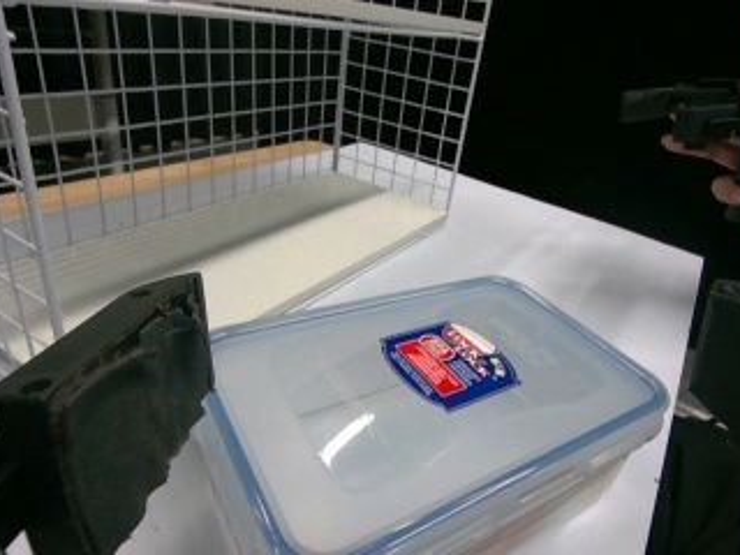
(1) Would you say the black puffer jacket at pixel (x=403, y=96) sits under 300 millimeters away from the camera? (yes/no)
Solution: not in the image
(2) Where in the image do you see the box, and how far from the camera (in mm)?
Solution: (x=435, y=417), 194 millimeters
